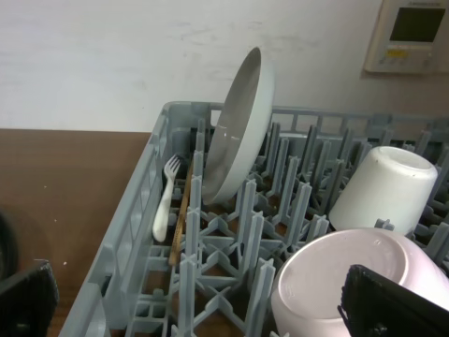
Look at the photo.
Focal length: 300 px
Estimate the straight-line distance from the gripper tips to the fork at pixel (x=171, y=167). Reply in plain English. Distance from the fingertips to the fork at pixel (x=171, y=167): 13.9 inches.
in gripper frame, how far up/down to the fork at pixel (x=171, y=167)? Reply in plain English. Shift 4.5 inches down.
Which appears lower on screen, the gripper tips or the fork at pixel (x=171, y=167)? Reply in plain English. The gripper tips are lower in the frame.
